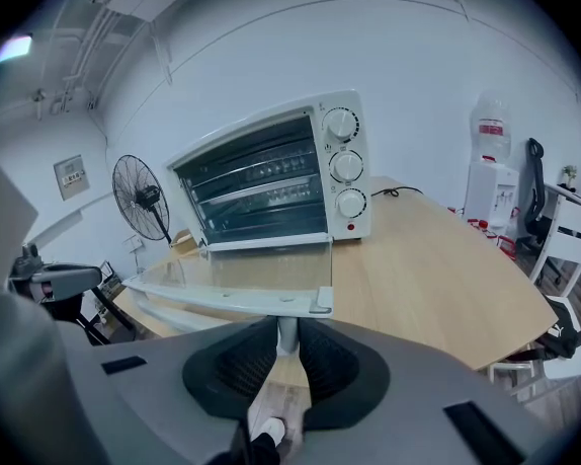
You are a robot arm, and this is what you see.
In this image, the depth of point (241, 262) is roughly 33 cm.
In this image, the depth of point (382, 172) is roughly 93 cm.
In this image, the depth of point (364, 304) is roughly 18 cm.
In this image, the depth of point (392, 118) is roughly 75 cm.
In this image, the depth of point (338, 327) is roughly 8 cm.
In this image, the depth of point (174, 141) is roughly 113 cm.
